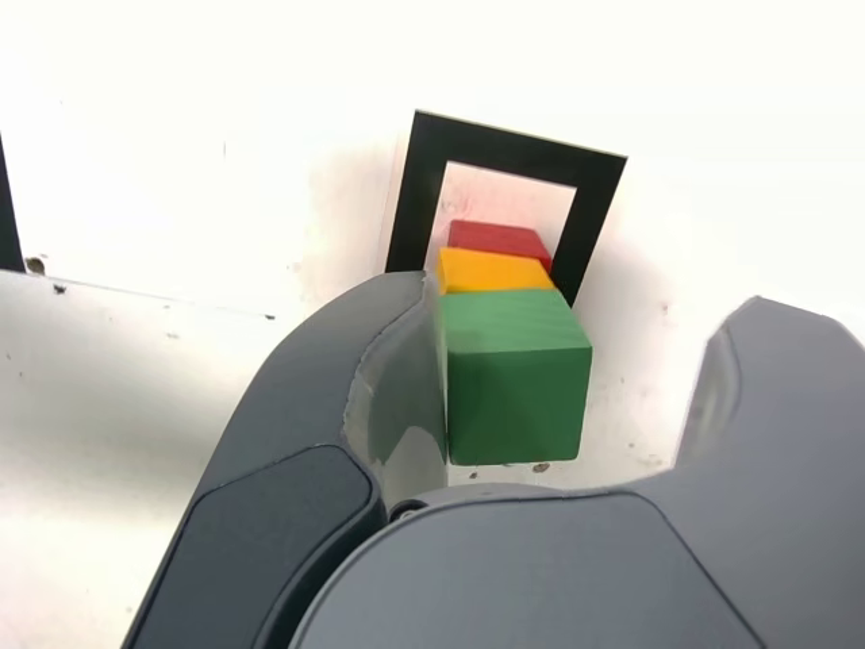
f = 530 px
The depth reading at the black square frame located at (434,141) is 23 centimetres.
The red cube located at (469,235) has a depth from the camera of 23 centimetres.
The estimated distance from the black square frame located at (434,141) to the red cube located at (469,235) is 4 centimetres.
